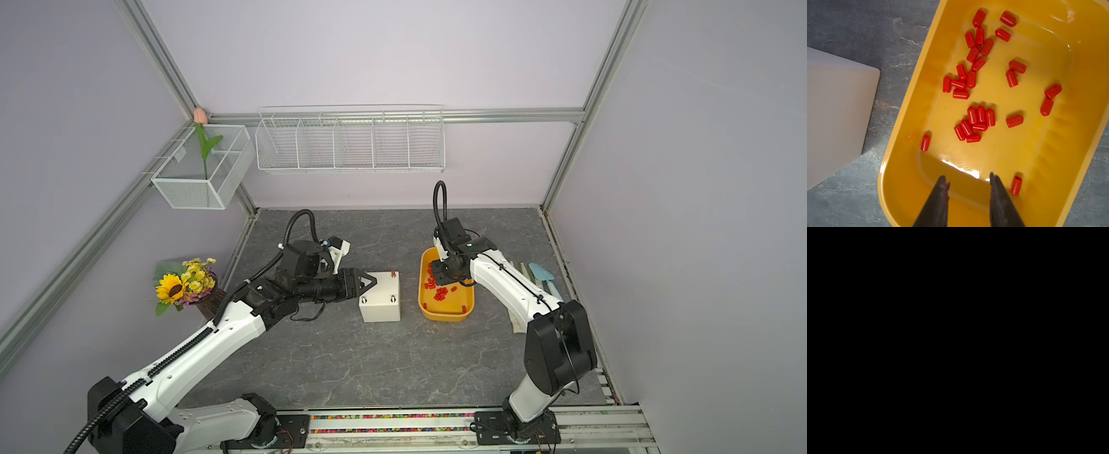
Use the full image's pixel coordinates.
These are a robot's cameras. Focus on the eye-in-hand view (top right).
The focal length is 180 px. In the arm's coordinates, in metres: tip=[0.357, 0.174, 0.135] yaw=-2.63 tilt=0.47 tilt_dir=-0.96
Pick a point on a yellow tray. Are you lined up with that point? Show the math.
Yellow tray: pixel (1107, 16)
Where the gripper would land: (972, 133)
Error right in the picture ≈ 0.115 m
Error up in the picture ≈ 0.107 m
Picture right, in the arm's axes = (cos(yaw), sin(yaw)) = (cos(-2.63), sin(-2.63)) = (-0.872, -0.490)
Picture up, in the arm's axes = (-sin(yaw), cos(yaw)) = (0.490, -0.872)
Move = error right * picture right + error up * picture up = 0.115 * (-0.872, -0.490) + 0.107 * (0.490, -0.872) = (-0.048, -0.150) m
Target = tip + move = (0.357, 0.174) + (-0.048, -0.150) = (0.309, 0.024) m
Length of the move = sqrt((-0.048)^2 + (-0.150)^2) = 0.157 m
Lined up (within 0.02 m)? 0.157 >= 0.02, so no
